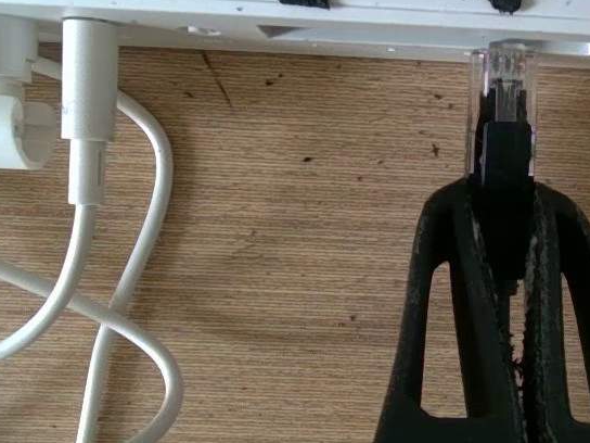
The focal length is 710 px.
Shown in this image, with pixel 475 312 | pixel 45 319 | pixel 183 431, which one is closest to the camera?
pixel 475 312

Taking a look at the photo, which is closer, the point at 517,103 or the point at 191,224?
the point at 517,103

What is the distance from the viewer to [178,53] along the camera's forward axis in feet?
0.461

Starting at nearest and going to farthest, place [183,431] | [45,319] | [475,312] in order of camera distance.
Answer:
1. [475,312]
2. [45,319]
3. [183,431]

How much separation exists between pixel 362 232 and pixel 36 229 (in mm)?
63

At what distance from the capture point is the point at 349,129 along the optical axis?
136 millimetres

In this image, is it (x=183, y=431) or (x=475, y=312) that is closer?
(x=475, y=312)

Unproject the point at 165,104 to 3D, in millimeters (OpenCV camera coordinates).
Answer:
(-24, -22, 142)

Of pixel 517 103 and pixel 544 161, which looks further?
pixel 544 161

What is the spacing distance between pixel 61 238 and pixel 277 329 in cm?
4.5

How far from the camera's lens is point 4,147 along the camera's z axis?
119 millimetres

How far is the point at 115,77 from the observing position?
0.120m

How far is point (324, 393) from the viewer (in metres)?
0.140

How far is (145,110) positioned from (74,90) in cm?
2.6

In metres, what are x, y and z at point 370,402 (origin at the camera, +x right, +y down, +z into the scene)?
(0.015, 0.036, 0.139)

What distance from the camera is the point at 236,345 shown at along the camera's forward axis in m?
0.142

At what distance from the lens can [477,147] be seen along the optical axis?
112 millimetres

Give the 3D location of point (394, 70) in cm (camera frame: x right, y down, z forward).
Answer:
(1.9, -2.9, 13.4)

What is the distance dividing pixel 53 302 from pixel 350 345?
0.053 meters

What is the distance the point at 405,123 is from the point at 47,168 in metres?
0.070

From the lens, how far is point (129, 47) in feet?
0.456

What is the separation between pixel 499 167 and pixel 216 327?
0.066 m

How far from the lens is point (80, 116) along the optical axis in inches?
4.60
